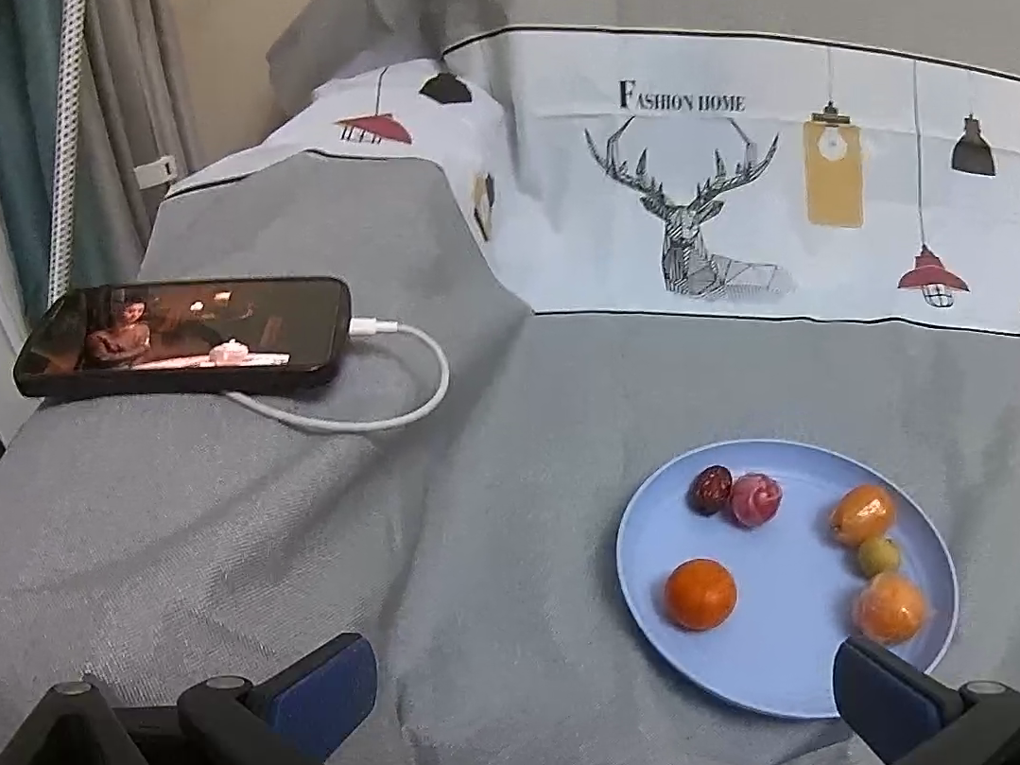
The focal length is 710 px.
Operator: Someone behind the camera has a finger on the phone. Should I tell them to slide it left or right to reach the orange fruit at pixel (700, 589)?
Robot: right
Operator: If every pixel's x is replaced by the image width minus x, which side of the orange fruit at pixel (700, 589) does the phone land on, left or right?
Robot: right
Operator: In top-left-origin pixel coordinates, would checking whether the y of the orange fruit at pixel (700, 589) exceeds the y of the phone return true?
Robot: yes
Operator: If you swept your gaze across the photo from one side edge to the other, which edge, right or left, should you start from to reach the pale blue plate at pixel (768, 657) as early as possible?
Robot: right
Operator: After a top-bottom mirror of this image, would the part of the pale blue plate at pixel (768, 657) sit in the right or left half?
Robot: right
